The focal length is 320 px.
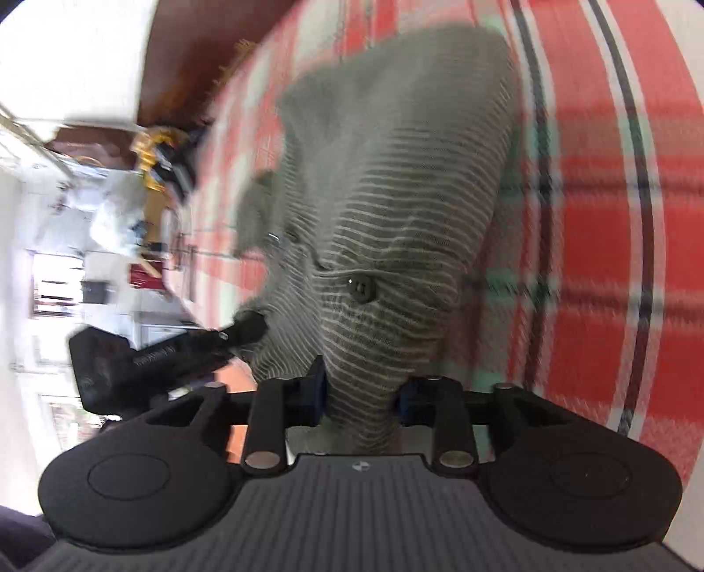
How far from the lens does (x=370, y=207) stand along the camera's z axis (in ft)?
0.367

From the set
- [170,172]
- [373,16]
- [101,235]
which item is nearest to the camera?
[373,16]

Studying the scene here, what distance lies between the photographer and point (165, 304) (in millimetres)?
2183

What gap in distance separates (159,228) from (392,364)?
143.1 centimetres

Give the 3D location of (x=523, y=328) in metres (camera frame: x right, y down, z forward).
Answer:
(0.073, 0.019, 0.135)

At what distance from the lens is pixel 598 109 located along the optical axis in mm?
101

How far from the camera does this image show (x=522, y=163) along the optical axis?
0.134 m

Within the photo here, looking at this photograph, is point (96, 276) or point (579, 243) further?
point (96, 276)

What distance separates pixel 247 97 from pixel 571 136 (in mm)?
548

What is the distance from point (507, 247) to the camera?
0.142 meters

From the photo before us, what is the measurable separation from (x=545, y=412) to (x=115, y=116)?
1288 millimetres

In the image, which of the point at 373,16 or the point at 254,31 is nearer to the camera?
the point at 373,16

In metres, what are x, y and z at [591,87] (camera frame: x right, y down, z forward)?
(0.105, -0.090, 0.102)

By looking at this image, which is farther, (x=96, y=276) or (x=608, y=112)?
(x=96, y=276)

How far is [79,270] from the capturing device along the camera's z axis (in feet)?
6.216

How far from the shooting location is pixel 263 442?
63 mm

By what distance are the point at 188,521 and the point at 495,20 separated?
9.69 inches

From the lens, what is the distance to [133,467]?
47mm

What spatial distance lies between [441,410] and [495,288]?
0.289 feet

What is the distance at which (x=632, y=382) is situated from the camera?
9.2 cm

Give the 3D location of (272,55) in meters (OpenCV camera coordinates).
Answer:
(-0.142, -0.368, 0.419)

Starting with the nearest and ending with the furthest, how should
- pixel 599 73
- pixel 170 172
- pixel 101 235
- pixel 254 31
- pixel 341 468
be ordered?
pixel 341 468, pixel 599 73, pixel 254 31, pixel 170 172, pixel 101 235

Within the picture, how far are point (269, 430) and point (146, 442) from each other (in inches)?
1.16
